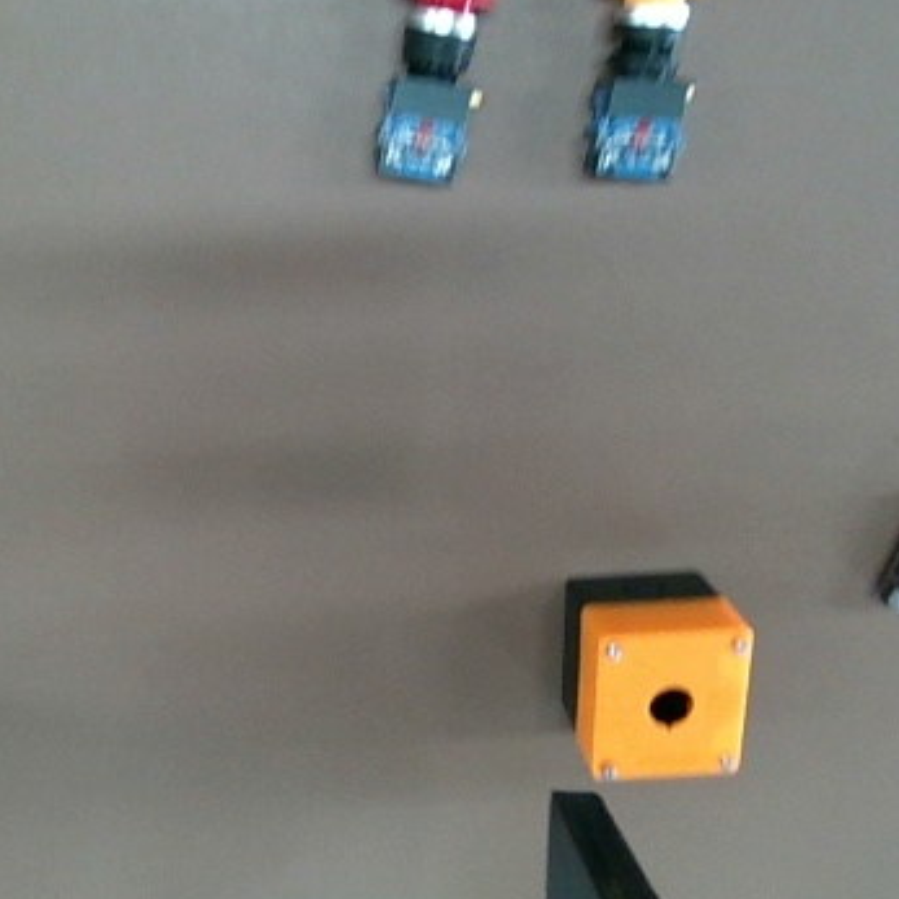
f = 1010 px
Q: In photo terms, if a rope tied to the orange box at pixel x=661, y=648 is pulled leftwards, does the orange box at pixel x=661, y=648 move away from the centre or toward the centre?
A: toward the centre
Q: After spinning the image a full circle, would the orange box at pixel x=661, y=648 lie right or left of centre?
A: right
